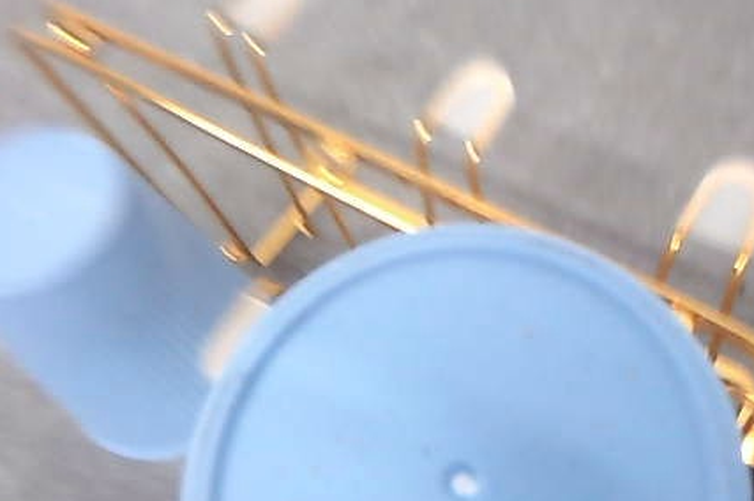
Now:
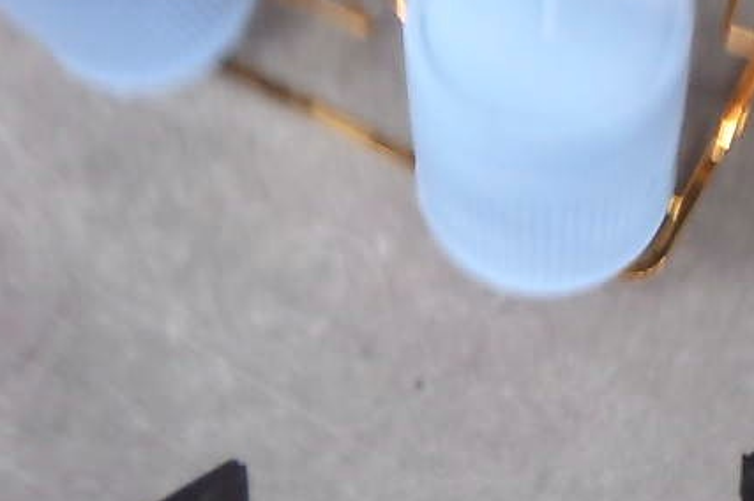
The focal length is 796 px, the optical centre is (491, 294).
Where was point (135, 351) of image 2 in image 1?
out of view
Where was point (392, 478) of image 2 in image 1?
out of view
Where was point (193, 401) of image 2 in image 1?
out of view
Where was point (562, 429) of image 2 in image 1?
out of view
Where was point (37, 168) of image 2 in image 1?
out of view
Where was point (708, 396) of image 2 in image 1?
out of view
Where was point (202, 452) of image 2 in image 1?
out of view
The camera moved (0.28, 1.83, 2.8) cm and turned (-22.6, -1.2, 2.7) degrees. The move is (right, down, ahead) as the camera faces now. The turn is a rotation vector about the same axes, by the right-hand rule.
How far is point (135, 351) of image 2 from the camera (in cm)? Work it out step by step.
In image 1: out of view, so can't triangulate
Estimated depth ≈ 31.4 cm
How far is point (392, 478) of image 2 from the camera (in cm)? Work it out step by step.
In image 1: out of view, so can't triangulate
Estimated depth ≈ 29.7 cm
